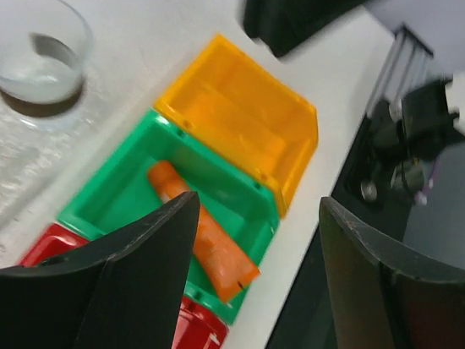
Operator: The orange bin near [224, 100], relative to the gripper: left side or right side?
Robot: Left, as far as I can tell.
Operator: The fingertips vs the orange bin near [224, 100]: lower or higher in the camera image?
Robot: In the camera image, the fingertips appear lower than the orange bin near [224, 100].
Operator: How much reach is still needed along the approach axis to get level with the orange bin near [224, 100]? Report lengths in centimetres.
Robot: 24.9 cm more.
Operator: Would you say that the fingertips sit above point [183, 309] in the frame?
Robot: Yes.
